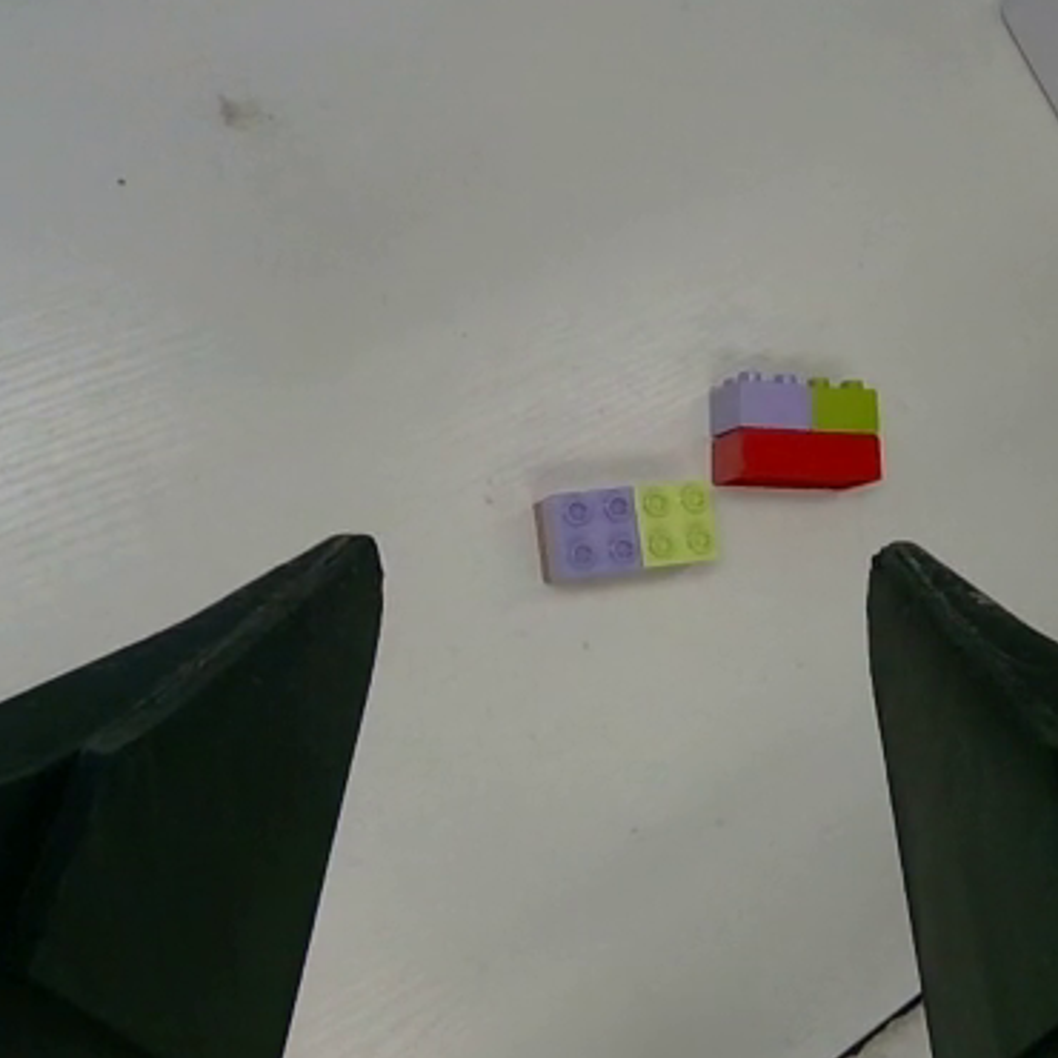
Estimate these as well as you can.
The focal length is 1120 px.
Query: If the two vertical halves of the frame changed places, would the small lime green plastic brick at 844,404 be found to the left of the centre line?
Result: Yes
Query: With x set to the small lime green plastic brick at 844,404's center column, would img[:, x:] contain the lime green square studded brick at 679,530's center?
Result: No
